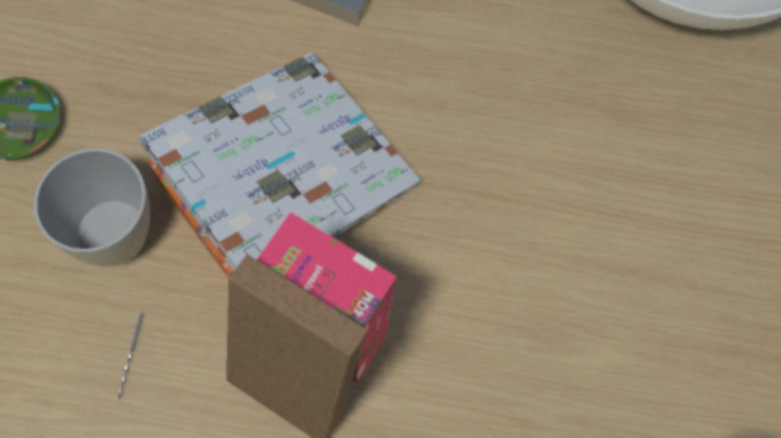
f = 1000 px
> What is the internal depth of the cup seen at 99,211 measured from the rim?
6cm
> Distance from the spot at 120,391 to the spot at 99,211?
12cm
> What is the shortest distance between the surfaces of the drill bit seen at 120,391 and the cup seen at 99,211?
4cm
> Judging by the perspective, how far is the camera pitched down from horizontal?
70 degrees
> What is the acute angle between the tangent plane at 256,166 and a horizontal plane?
15 degrees
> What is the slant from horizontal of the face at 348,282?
0 degrees
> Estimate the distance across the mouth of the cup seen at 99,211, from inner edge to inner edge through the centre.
7cm
